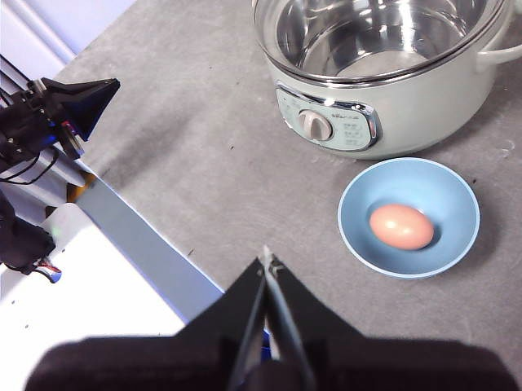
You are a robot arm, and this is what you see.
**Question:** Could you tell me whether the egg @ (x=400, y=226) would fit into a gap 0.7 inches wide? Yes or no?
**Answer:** No

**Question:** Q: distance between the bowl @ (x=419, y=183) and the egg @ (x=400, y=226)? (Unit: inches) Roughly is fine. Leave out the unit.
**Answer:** 2

